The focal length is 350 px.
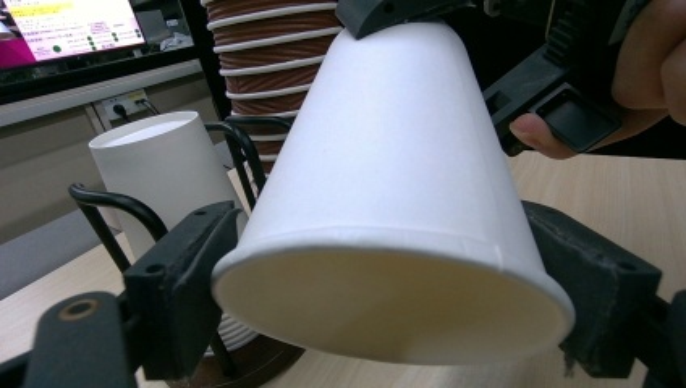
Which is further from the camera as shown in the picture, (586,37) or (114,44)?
(114,44)

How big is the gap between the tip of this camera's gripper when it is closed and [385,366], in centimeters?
12.5

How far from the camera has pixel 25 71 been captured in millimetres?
1439

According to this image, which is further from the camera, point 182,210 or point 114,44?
point 114,44

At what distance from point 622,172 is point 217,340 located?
38.5 centimetres

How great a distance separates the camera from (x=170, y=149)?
16.5 centimetres

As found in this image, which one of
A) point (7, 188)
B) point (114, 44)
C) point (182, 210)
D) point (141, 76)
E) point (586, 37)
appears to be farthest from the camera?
point (114, 44)

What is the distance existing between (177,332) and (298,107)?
178 mm

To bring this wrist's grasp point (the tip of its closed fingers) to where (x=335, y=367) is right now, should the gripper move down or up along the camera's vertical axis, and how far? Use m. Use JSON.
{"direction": "down", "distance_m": 0.093}

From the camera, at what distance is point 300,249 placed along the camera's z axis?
0.204ft

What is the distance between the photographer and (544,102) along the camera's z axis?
0.142 metres

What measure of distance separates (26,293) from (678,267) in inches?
20.60

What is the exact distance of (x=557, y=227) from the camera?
76 millimetres

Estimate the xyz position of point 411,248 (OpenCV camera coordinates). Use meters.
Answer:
(0.011, 0.009, 0.058)

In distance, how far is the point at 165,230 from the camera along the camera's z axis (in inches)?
5.88

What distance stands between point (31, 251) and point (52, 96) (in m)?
1.031

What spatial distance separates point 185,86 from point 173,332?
5.745 ft

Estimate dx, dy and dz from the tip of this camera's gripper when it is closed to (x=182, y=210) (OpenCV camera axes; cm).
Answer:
(-8.9, 0.1, 6.0)

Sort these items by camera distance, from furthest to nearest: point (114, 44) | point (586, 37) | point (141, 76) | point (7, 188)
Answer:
point (114, 44), point (141, 76), point (7, 188), point (586, 37)

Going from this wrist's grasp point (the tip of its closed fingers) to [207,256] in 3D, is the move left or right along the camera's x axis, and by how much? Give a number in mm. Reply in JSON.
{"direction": "left", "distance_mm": 39}

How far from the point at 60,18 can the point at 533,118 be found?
197.7cm

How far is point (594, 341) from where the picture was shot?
6.2cm

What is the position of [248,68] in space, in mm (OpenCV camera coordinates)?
(-57, -76, 213)

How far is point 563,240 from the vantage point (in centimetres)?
7.1

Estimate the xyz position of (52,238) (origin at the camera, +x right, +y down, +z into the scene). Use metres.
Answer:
(-1.554, 0.235, 1.865)

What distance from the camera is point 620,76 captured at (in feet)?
0.412

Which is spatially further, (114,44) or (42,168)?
(114,44)
